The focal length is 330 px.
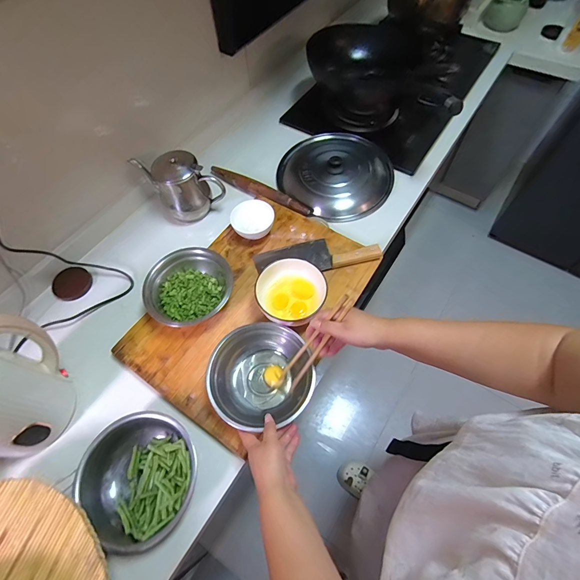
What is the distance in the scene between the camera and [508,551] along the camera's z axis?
22.6 cm

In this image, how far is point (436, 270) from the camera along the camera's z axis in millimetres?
1901

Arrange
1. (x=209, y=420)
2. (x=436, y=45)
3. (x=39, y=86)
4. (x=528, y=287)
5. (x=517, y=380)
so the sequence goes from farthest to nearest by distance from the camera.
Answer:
(x=528, y=287), (x=436, y=45), (x=39, y=86), (x=209, y=420), (x=517, y=380)

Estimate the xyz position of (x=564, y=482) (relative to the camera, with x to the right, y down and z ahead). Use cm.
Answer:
(18.6, 13.1, 22.3)

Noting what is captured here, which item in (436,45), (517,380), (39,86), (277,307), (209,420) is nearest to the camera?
(517,380)

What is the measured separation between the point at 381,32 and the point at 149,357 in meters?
1.052

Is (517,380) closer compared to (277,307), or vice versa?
(517,380)

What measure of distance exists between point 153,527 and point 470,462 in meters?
0.452

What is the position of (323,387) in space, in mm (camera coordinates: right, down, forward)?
(141, 412, 1394)

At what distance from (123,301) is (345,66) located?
34.74 inches

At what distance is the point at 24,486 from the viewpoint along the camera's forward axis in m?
0.469

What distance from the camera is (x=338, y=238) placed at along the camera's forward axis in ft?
2.526

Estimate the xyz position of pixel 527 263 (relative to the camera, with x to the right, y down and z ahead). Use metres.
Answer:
(1.225, -0.138, 1.698)

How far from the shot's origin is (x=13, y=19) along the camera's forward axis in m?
0.747

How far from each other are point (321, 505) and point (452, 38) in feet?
5.683

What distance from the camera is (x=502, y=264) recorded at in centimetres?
175.0

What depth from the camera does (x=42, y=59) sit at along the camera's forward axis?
815 mm

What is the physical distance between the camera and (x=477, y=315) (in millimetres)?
1959

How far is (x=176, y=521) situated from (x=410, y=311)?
5.954ft

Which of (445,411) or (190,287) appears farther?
(445,411)

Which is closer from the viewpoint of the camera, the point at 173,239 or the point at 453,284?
the point at 173,239

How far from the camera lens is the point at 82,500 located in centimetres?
50.2

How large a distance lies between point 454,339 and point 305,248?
40.6cm
